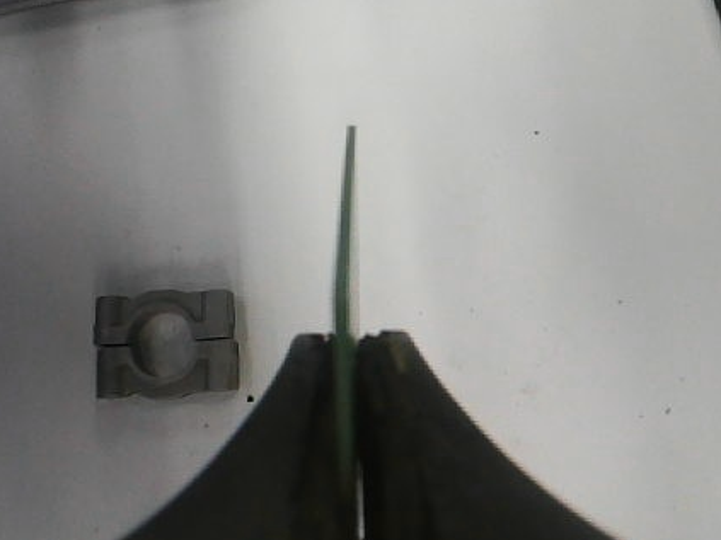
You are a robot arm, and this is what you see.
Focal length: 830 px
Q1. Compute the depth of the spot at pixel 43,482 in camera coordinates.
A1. ~0.320 meters

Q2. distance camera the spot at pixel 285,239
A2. ~0.330 meters

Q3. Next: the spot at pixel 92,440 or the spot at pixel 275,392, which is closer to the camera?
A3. the spot at pixel 275,392

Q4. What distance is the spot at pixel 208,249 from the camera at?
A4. ~0.331 meters

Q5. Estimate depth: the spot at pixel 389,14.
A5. ~0.344 meters

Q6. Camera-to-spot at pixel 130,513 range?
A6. ~0.315 meters

